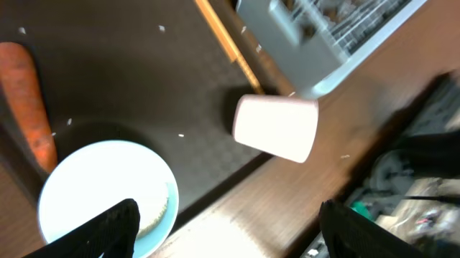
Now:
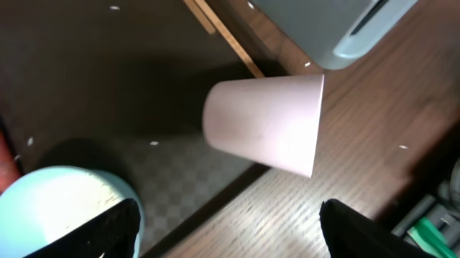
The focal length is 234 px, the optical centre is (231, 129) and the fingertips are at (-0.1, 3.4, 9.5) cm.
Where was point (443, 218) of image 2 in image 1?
[369, 203]
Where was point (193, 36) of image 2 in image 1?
[220, 60]
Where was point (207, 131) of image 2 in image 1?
[235, 128]
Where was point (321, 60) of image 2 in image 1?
[303, 92]
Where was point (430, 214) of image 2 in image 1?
[360, 199]
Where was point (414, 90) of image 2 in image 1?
[351, 121]
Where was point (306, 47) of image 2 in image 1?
[294, 82]
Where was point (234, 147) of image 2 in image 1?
[251, 141]
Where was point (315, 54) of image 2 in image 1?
[300, 87]
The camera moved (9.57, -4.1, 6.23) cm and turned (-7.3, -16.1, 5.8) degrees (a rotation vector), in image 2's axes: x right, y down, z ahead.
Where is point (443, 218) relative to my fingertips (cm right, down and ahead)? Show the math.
Match in image 1: (369, 203)
Lens distortion: small
Corrected for the turn = (369, 203) rotated by (7.3, 16.1, -5.8) degrees = (479, 165)
Shift in y = 165 - 218 = -53 px
Pixels from centre = 165 - 129 = 36 px
Depth = (focal length * move down - pixels from centre * move ahead) / shift = (234 * (-4.1) - 36 * 6.23) / (-53) = (-959.4 - 224.28) / (-53) = -1183.68 / (-53) = 22.3 cm
Right of the camera ~ 20.4 cm
Down from the camera ~ 8.6 cm
From the fingertips = (right, down, depth) - fingertips = (20.4, 8.6, 22.3) - (-0.1, 3.4, 9.5) = (20.5, 5.2, 12.8) cm
If I closed now, would that point be between the fingertips? no
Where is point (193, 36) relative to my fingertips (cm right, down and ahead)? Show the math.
Match in image 1: (220, 60)
Lens distortion: small
Corrected for the turn = (220, 60) rotated by (7.3, 16.1, -5.8) degrees = (279, 22)
Shift in x = 279 - 193 = 86 px
Pixels from centre = 279 - 231 = 48 px
Depth = (focal length * move right - pixels from centre * move ahead) / shift = (234 * 9.57 - 48 * 6.23) / 86 = (2239.38 - 299.04) / 86 = 1940.34 / 86 = 22.6 cm
Right of the camera = (x - centre x) * depth / focal length = (193 - 231) * 22.6 / 234 = -3.7 cm
Down from the camera = (y - centre y) * depth / focal length = (36 - 129) * 22.6 / 234 = -9.0 cm
From the fingertips = (right, down, depth) - fingertips = (-3.7, -9.0, 22.6) - (-0.1, 3.4, 9.5) = (-3.6, -12.4, 13.1) cm
If I closed now, would that point be between the fingertips? no
